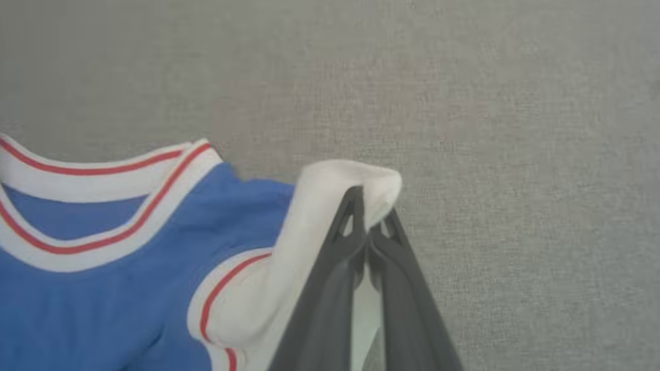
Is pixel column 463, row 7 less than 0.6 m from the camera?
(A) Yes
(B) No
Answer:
(A)
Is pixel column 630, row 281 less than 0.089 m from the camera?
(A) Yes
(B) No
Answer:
(B)
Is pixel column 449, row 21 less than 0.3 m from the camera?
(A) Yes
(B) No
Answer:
(A)
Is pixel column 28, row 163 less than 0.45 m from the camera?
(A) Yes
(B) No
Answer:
(A)
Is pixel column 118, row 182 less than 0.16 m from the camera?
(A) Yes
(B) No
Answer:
(B)
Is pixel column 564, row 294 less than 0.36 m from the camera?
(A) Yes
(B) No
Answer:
(A)
